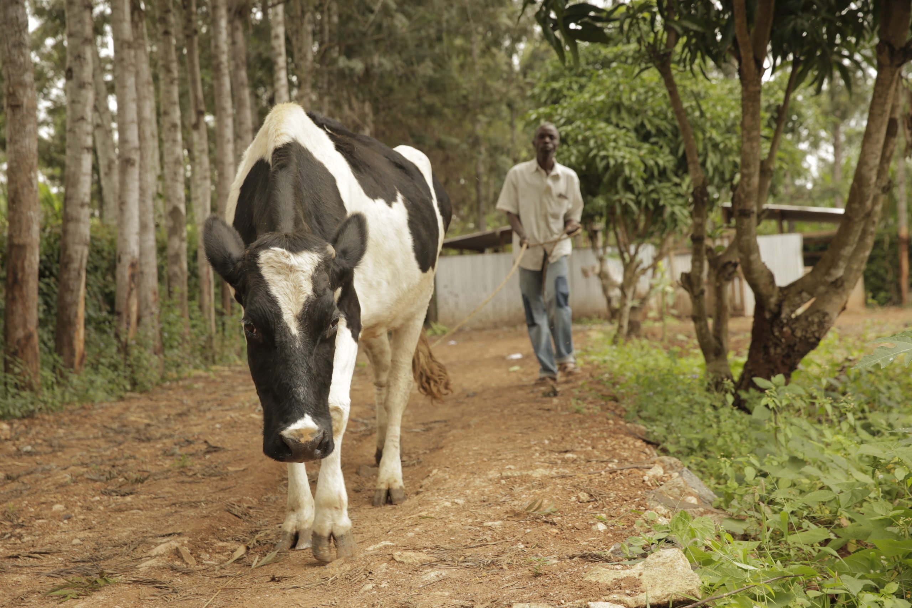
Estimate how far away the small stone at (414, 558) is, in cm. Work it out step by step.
Edge pixels: (392, 556), (436, 560)
Real size ~ 17.5 cm
Size in pixels = sqrt((436 - 392)**2 + (560 - 556)**2) = 44 px
Focal length ~ 710 px
Distance from the camera = focal length * real size / size in pixels = 710 * 17.5 / 44 = 282.4 cm
